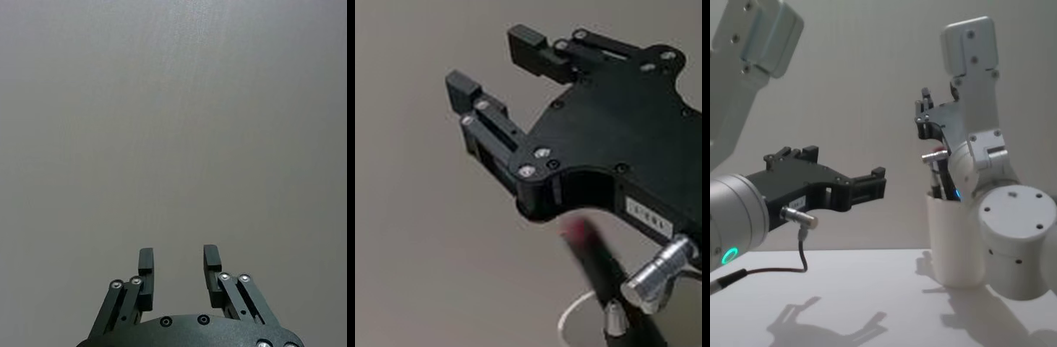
the point at [637, 134] depth value (cm): 22.5
the point at [473, 220] camera range (cm): 41.8
the point at [567, 285] distance to camera (cm): 46.0
sensor-to-point at [527, 245] distance (cm): 44.1
Euclidean the point at [527, 245]–the point at [367, 257] (cm): 10.8
camera range to the point at [367, 257] (cm): 38.2
